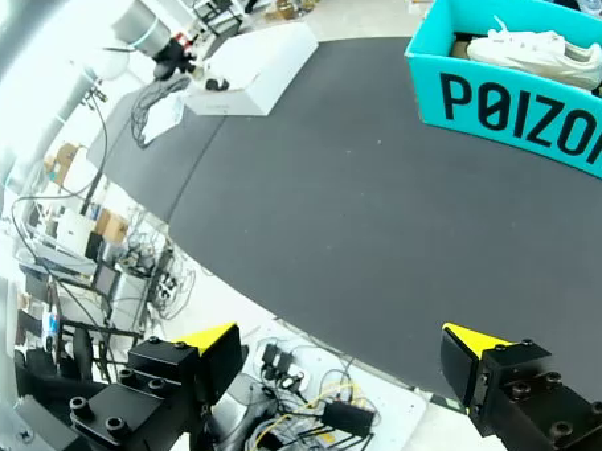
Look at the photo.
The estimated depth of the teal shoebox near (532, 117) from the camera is 27.1 cm.
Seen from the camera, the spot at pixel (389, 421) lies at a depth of 81.1 cm.
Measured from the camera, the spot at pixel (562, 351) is 22.1 cm away.
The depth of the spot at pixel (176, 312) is 170.5 cm.
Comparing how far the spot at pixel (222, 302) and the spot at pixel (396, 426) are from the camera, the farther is the spot at pixel (222, 302).
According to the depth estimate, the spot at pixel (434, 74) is 32.7 cm from the camera.
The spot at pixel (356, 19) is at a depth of 204.3 cm.
